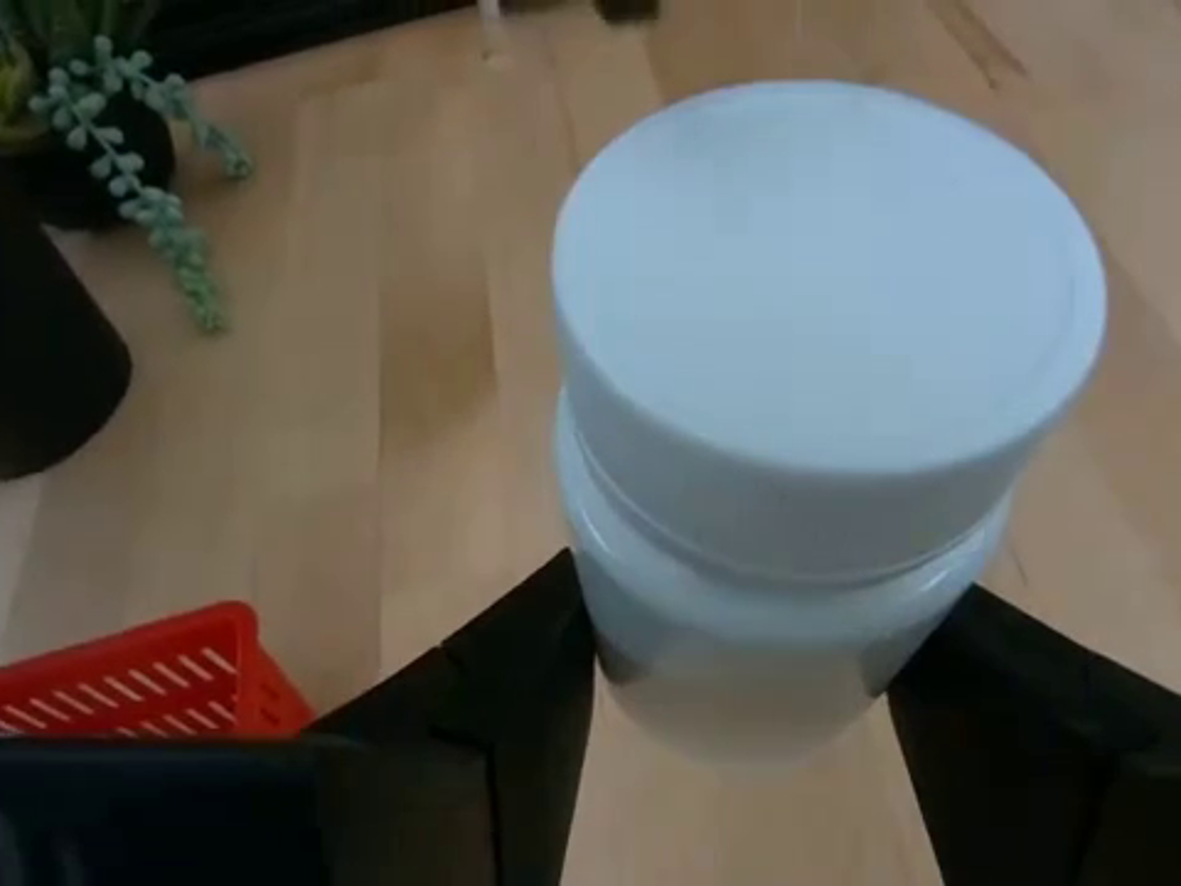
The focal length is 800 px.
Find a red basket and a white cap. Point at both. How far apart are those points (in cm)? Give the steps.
Red basket: at (178, 678), depth ≈ 21.9 cm
White cap: at (827, 279), depth ≈ 5.6 cm
Offset across the image ≈ 16.1 cm
Depth offset = 21.9 − 5.6 = 16.3 cm
Straight-line distance = √(offset across the image² + depth offset²) = √(16.1² + 16.3²) = 22.9 cm
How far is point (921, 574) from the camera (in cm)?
6.3
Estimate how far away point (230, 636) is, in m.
0.210
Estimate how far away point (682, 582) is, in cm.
6.4
